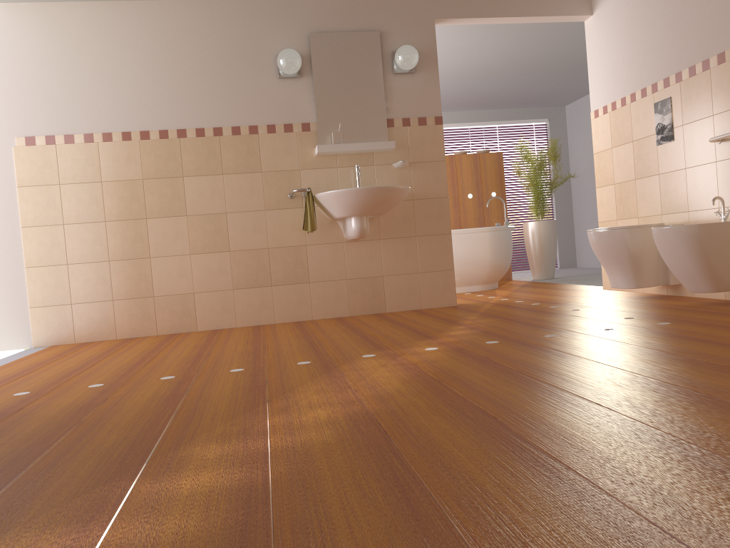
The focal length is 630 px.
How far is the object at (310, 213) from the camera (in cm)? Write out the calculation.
Edges: (309, 188), (309, 232)
Actual span ~ 30.3 cm
Apparent span = 232 - 188 = 44 px
Distance = focal length * actual span / apparent span = 630 * 30.3 / 44 = 433.8 cm
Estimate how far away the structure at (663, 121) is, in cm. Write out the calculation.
Edges: (662, 99), (665, 143)
Actual span ~ 28.0 cm
Apparent span = sqrt((665 - 662)**2 + (143 - 99)**2) = 44 px
Distance = focal length * actual span / apparent span = 630 * 28.0 / 44 = 400.9 cm
